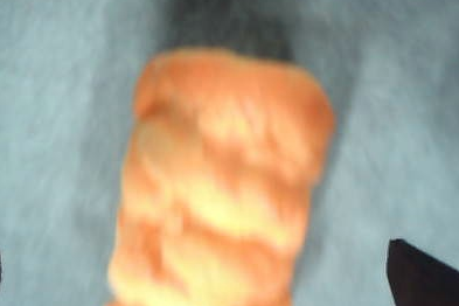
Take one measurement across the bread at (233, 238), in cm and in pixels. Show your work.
Real size ≈ 5.3 cm
Edges: (118, 214), (298, 253)
Apparent size = √((298 − 118)² + (253 − 214)²) = 184 px
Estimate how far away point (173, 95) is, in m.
0.14
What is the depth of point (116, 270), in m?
0.15
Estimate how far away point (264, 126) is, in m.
0.14
